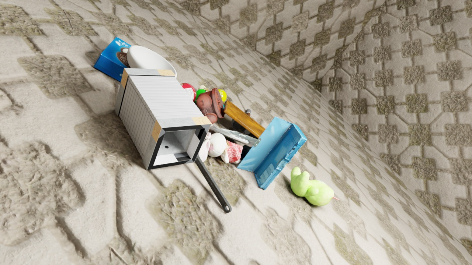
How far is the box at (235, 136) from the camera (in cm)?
120.2
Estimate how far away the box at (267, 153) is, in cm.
110.5
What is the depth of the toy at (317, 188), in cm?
126.8
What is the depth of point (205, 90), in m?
1.404
